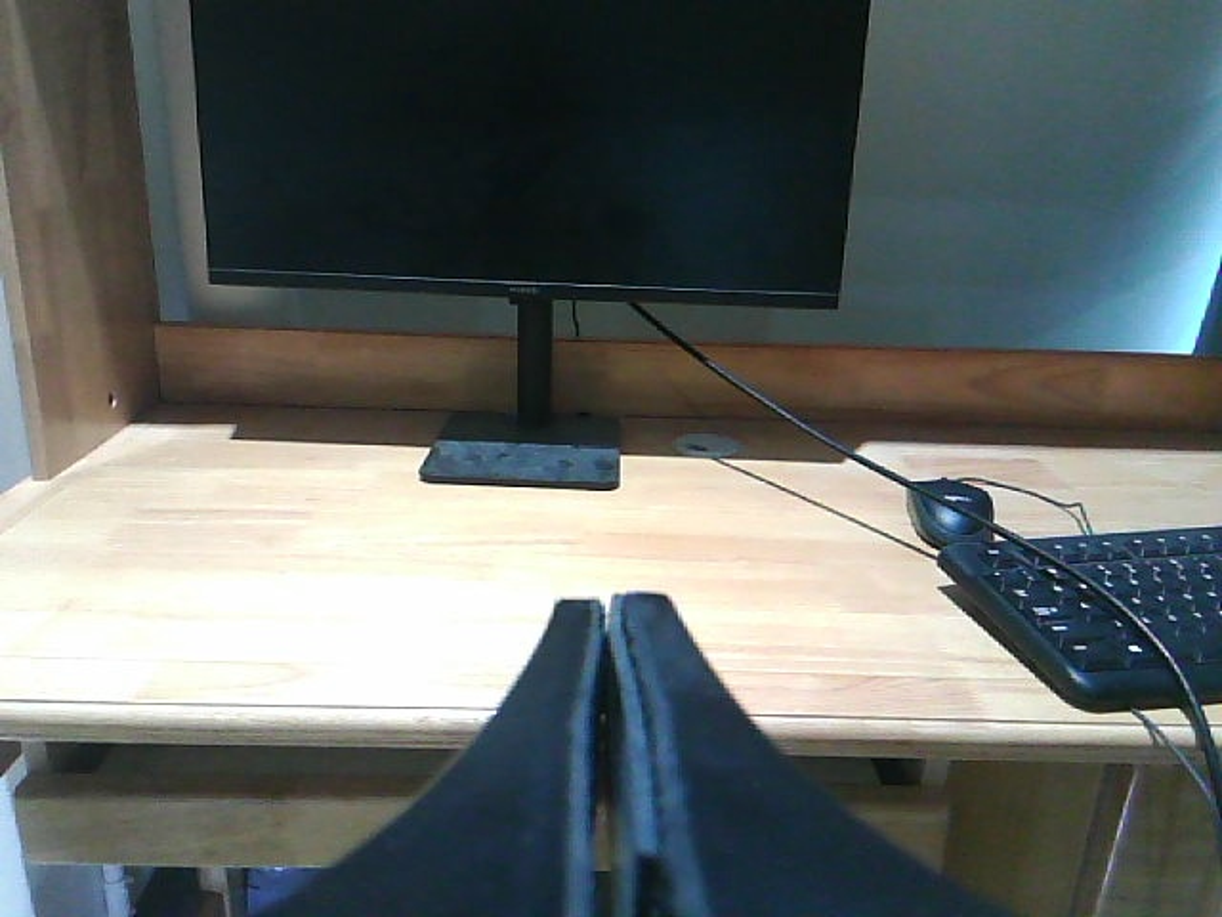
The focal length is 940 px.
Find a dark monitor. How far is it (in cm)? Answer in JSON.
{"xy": [526, 144], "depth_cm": 79.8}
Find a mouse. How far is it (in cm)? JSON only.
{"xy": [948, 516], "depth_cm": 75.5}
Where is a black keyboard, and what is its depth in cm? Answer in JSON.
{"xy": [1108, 612], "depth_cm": 60.0}
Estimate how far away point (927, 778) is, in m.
0.572
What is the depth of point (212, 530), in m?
0.716
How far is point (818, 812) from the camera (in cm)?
7.2
